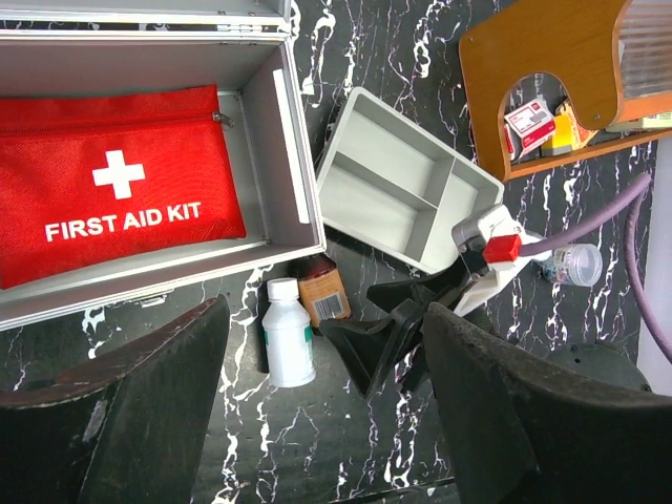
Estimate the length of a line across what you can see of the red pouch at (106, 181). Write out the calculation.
Real span ≈ 12.5 cm
Edge pixels: (90, 98), (122, 257)
Apparent span = √((122 − 90)² + (257 − 98)²) = 162 px
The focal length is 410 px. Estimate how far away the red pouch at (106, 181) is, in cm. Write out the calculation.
Distance from the camera = focal length × real span / apparent span = 410 × 12.5 / 162 = 31.6 cm
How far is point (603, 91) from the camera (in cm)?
38.0
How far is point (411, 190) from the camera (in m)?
0.484
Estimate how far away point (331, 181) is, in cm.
43.8
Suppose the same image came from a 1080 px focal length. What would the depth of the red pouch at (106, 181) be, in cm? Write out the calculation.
Distance from the camera = focal length × real span / apparent span = 1080 × 12.5 / 162 = 83.3 cm
